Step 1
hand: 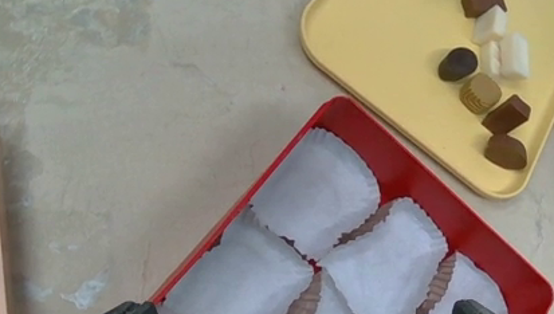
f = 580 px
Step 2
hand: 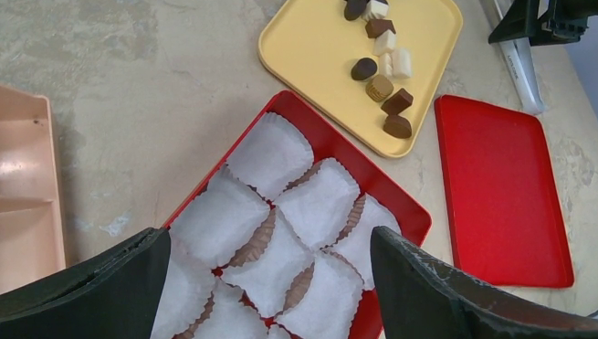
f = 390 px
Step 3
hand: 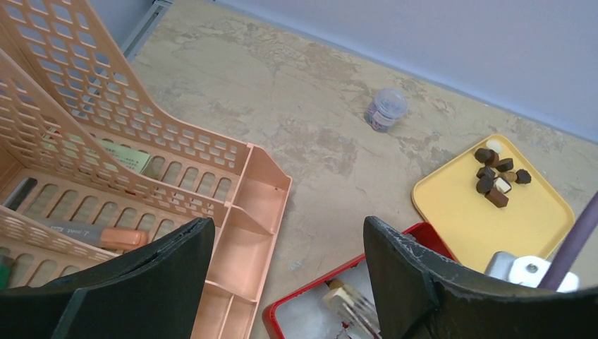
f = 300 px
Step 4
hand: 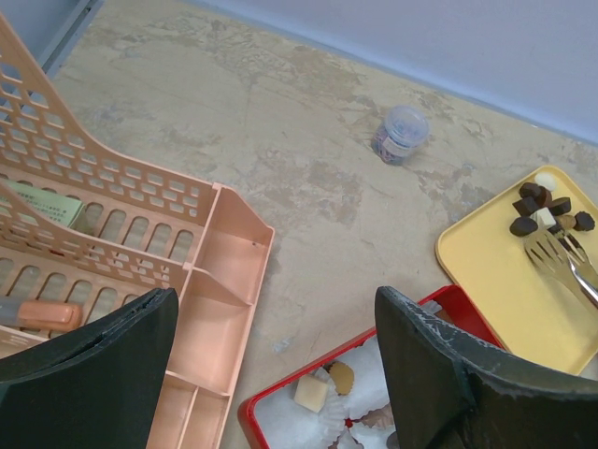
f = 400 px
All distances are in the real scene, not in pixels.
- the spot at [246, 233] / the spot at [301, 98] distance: 237 millimeters
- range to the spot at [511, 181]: 598 millimeters
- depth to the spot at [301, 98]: 558 millimeters
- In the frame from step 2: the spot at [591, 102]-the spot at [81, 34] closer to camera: the spot at [81, 34]
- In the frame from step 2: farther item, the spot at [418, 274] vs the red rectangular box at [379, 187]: the red rectangular box at [379, 187]
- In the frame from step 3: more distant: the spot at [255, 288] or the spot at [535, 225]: the spot at [535, 225]
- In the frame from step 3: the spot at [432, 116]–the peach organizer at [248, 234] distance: 449 millimeters
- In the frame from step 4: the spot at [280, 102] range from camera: 543 millimeters
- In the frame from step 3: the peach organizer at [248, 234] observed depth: 377 millimeters
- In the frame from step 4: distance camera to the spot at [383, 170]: 537 millimeters
